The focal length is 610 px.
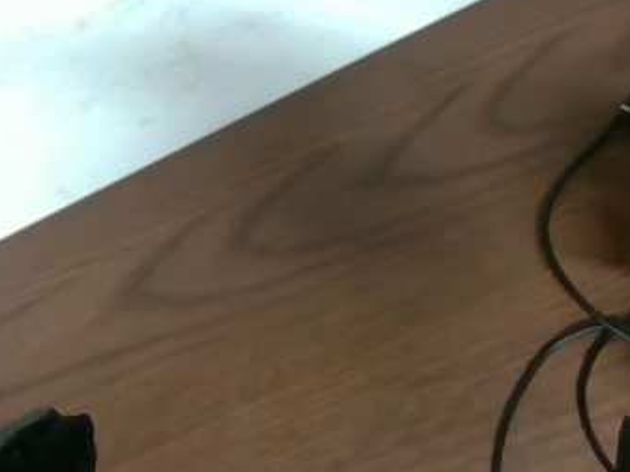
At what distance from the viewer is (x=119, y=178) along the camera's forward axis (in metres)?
0.50

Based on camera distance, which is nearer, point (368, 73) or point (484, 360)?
point (484, 360)

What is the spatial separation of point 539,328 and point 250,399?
0.19 metres

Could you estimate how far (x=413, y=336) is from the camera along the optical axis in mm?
388

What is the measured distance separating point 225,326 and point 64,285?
0.14 metres

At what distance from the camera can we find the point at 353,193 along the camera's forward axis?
438 mm

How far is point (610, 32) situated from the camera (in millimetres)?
434

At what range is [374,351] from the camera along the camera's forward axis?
39.1 cm

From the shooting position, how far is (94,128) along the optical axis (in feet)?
1.46

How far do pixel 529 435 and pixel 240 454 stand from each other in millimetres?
177

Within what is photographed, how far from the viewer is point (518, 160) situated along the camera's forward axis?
16.30 inches

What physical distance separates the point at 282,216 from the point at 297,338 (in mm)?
91

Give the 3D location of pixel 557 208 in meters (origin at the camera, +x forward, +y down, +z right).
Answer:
(0.394, -0.018, 0.162)

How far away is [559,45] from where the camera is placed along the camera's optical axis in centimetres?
44.0

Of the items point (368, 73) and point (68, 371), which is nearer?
point (68, 371)

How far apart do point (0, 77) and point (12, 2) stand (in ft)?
0.18

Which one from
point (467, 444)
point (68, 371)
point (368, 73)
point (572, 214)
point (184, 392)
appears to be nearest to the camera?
point (467, 444)

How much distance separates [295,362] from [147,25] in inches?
9.24

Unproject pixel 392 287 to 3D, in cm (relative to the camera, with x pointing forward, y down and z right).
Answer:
(40.4, 3.4, 5.2)

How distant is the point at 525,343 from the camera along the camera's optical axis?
0.37 m

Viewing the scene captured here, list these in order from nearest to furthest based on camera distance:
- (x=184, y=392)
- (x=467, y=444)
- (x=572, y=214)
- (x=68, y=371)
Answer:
(x=467, y=444), (x=572, y=214), (x=184, y=392), (x=68, y=371)

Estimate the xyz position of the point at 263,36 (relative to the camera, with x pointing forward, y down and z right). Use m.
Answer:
(0.431, -0.141, -0.036)

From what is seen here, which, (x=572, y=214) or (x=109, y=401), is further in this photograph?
(x=109, y=401)
